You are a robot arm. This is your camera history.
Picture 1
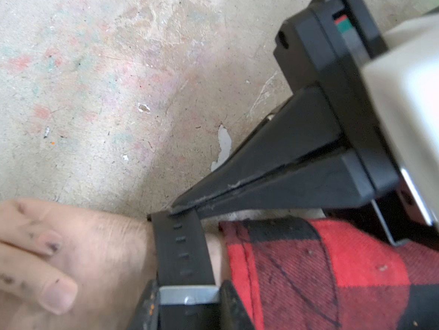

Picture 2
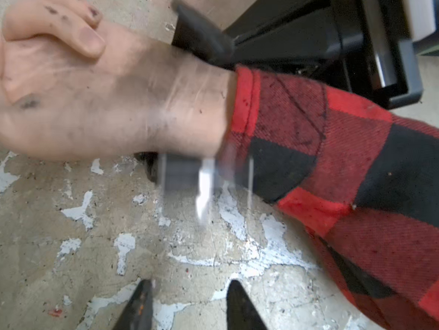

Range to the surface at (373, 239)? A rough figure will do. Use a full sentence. The range from the camera to the surface at (373, 239) is 12 cm.
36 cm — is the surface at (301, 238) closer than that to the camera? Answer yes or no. yes
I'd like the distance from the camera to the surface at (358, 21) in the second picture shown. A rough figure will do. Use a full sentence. The camera is separated from the surface at (358, 21) in the second picture shown by 12 cm.
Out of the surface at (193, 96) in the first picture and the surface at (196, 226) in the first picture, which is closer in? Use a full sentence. Out of the surface at (193, 96) in the first picture and the surface at (196, 226) in the first picture, closest to the camera is the surface at (196, 226) in the first picture.
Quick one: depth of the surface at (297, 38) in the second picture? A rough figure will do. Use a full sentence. Looking through the camera, the surface at (297, 38) in the second picture is about 12 cm away.
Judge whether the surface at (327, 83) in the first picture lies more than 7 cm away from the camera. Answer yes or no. yes
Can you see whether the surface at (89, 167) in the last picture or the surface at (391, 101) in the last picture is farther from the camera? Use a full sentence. Out of the surface at (89, 167) in the last picture and the surface at (391, 101) in the last picture, the one further from the camera is the surface at (89, 167) in the last picture.
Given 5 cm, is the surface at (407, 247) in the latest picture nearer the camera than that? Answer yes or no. no
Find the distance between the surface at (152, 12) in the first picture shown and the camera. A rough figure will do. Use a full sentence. Relative to the camera, the surface at (152, 12) in the first picture shown sits at a depth of 21 cm.
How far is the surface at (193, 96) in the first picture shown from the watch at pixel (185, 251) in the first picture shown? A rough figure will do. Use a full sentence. The real-world distance between the surface at (193, 96) in the first picture shown and the watch at pixel (185, 251) in the first picture shown is approximately 12 cm.
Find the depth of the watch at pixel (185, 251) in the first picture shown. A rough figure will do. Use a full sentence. The distance from the camera to the watch at pixel (185, 251) in the first picture shown comes out to 10 cm.
